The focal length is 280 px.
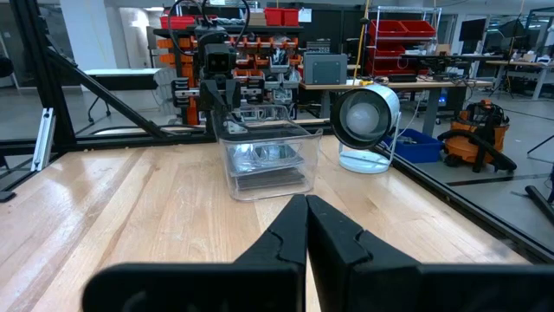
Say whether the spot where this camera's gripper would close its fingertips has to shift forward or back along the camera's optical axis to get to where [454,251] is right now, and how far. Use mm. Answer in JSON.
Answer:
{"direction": "forward", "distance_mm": 231}

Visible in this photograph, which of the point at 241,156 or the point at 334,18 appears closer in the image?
the point at 241,156

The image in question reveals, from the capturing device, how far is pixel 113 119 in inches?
136.37

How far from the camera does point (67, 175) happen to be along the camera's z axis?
54.8cm

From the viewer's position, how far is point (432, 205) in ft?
1.436

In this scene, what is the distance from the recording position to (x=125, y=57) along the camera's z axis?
13.680ft

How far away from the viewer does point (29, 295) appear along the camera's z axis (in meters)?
0.285

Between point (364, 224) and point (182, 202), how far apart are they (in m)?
0.284

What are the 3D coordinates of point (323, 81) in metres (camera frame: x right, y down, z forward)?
(0.364, -0.629, 2.278)

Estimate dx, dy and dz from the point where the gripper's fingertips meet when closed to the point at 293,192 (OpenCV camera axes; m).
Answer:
(0.016, 0.040, 0.371)

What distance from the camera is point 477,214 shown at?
39.9 centimetres

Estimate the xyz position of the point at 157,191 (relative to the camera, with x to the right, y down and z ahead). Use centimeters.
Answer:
(-21.0, 5.8, 48.7)

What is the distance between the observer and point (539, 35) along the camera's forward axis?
167.13 inches

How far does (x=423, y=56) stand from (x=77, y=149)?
11.724 ft

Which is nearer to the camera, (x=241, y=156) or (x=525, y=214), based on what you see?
(x=241, y=156)

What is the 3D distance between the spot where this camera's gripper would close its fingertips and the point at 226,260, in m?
0.254

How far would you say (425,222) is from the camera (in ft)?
1.303

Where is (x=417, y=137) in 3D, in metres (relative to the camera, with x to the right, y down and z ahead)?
(1.382, -0.209, 2.774)

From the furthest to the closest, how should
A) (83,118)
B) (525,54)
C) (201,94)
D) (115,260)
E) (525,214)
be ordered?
(525,54) → (83,118) → (525,214) → (201,94) → (115,260)

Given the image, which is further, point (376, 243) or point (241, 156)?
point (241, 156)

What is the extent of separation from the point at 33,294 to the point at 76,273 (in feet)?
0.123

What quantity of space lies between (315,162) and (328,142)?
0.255 m

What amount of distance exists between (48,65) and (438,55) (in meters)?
3.646

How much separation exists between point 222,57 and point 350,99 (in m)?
0.259

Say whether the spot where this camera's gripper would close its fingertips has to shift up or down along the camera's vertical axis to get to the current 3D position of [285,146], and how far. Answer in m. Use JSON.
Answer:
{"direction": "up", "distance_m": 0.039}

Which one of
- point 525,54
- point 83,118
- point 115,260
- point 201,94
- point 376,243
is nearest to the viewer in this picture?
point 376,243

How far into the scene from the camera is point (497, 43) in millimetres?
4302
